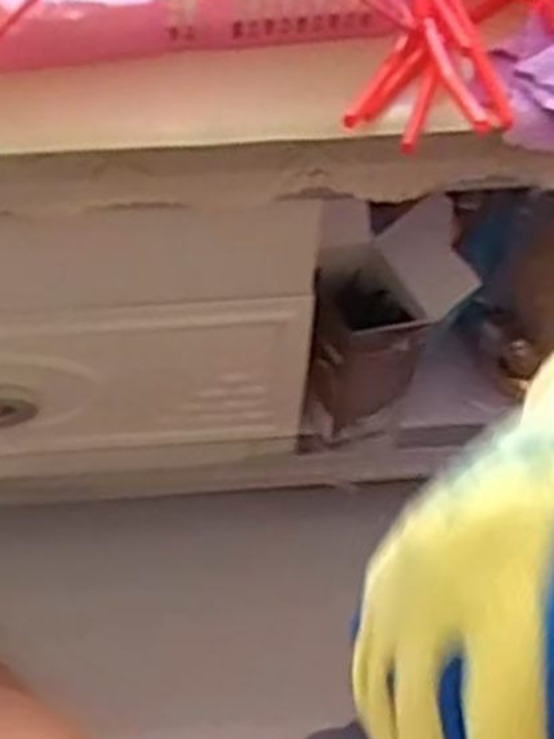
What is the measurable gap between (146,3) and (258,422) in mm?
358

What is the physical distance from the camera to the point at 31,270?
0.707 metres

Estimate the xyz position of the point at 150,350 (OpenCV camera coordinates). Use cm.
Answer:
(-10.0, -1.4, 79.3)

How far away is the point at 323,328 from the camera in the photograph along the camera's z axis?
83.9cm

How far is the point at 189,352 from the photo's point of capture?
801 millimetres

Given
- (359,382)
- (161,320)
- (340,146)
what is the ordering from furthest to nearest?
(359,382), (161,320), (340,146)

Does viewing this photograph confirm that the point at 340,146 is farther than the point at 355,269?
No

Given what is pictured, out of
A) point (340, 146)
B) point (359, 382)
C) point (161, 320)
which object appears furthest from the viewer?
point (359, 382)

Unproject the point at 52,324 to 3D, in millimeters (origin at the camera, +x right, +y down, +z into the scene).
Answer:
(-171, -33, 756)

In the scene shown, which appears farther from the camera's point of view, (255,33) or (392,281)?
(392,281)

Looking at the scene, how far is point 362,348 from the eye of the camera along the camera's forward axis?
0.834m

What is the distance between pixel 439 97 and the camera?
2.020 feet

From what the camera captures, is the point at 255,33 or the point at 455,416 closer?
the point at 255,33

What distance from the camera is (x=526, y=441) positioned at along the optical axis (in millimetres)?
221

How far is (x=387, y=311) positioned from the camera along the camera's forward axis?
913 mm

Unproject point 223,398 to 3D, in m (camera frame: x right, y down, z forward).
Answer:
(-0.045, 0.025, 0.845)

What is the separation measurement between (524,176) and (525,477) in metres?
0.499

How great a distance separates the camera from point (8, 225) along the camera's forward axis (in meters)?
0.663

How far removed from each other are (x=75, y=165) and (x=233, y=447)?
1.135 ft

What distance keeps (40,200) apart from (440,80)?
0.253 m

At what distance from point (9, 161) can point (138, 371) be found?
0.813ft

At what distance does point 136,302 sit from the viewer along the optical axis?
2.457 feet

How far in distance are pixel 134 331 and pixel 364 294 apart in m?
0.227
